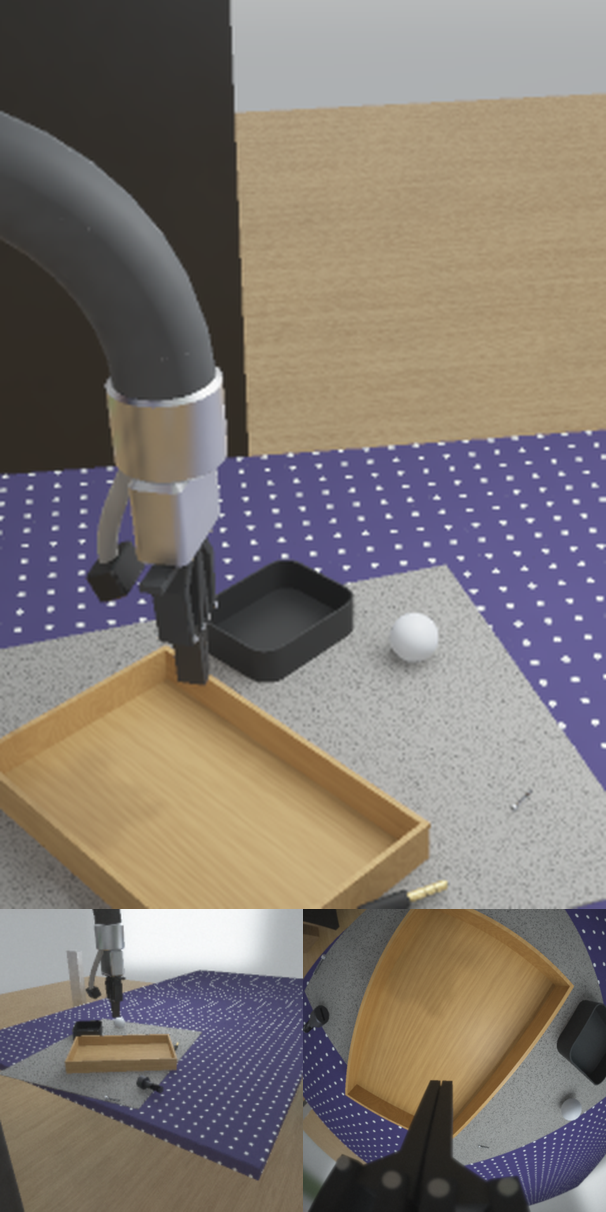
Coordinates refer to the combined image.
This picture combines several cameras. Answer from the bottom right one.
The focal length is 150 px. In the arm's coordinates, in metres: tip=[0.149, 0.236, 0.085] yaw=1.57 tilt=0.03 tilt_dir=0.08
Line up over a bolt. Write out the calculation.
Bolt: pixel (317, 1019)
Going straight down, the gripper lands at: (454, 1036)
Gap right in the picture ≈ -0.193 m
Gap up in the picture ≈ 0.039 m
Picture right, in the arm's axes = (cos(yaw), sin(yaw)) = (cos(1.57), sin(1.57)) = (0.001, 1.000)
Picture up, in the arm's axes = (-sin(yaw), cos(yaw)) = (-1.000, 0.001)
Move = gap right * picture right + gap up * picture up = -0.193 * (0.001, 1.000) + 0.039 * (-1.000, 0.001) = (-0.039, -0.193) m
Target = tip + move = (0.149, 0.236) + (-0.039, -0.193) = (0.110, 0.043) m
Length of the move = sqrt((-0.039)^2 + (-0.193)^2) = 0.197 m
Lined up to begin with (within 0.02 m)? 0.197 >= 0.02, so no
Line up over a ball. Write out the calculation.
Ball: pixel (571, 1109)
Going straight down, the gripper lands at: (454, 1036)
Gap right in the picture ≈ 0.191 m
Gap up in the picture ≈ -0.102 m
Picture right, in the arm's axes = (cos(yaw), sin(yaw)) = (cos(1.57), sin(1.57)) = (0.001, 1.000)
Picture up, in the arm's axes = (-sin(yaw), cos(yaw)) = (-1.000, 0.001)
Move = gap right * picture right + gap up * picture up = 0.191 * (0.001, 1.000) + (-0.102) * (-1.000, 0.001) = (0.102, 0.191) m
Target = tip + move = (0.149, 0.236) + (0.102, 0.191) = (0.251, 0.427) m
Length of the move = sqrt(0.102^2 + 0.191^2) = 0.217 m
Lined up to begin with (within 0.02 m)? 0.217 >= 0.02, so no
